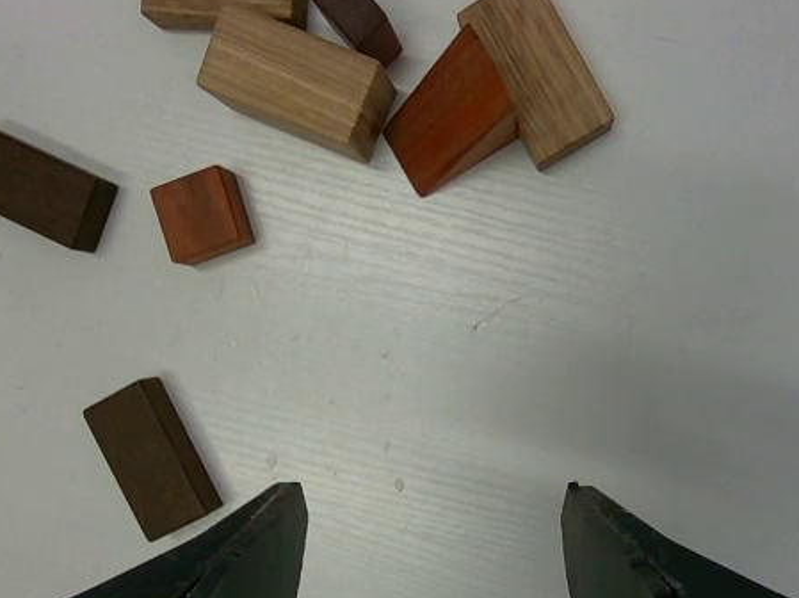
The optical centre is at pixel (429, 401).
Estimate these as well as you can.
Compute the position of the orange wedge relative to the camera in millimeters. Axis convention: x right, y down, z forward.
(7, -95, 232)

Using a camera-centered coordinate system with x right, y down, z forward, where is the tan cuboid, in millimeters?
(-44, -107, 233)

